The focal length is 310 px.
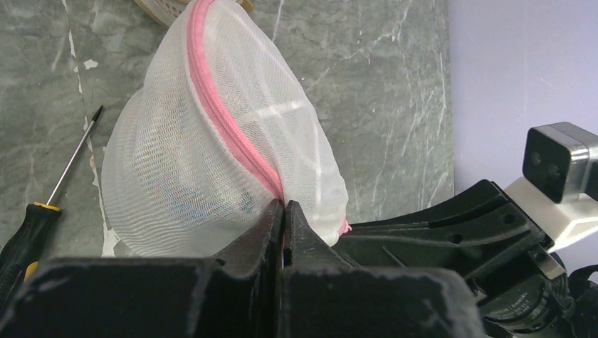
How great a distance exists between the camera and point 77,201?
0.705ft

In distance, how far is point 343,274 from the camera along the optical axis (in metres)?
0.03

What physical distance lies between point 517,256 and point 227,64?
0.661 ft

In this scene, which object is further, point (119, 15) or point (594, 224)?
point (119, 15)

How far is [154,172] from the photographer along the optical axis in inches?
5.41

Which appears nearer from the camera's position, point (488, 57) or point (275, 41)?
point (275, 41)

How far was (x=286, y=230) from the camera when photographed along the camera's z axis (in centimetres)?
10.5

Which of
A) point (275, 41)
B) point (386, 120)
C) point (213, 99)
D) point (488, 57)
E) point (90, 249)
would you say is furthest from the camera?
point (488, 57)

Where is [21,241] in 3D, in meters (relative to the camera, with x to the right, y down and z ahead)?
(-0.168, 0.044, 0.185)

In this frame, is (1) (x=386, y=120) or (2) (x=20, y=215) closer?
(2) (x=20, y=215)

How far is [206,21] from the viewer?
146mm

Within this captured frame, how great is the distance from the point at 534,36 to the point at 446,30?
0.14m

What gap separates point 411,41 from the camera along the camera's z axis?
19.40 inches

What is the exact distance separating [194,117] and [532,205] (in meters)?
0.22

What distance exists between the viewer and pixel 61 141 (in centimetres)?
20.8

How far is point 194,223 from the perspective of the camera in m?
0.14

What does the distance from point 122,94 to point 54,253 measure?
0.12 m

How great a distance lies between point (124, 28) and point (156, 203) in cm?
16.6

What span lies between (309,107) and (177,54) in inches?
2.86

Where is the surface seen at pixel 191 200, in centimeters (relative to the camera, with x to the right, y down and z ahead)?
(-4.8, 1.4, 13.9)

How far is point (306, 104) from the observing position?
174mm

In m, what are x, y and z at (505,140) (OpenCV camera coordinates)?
(0.400, -0.055, 0.590)

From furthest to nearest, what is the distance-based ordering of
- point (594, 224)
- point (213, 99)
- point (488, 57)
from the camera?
point (488, 57), point (594, 224), point (213, 99)
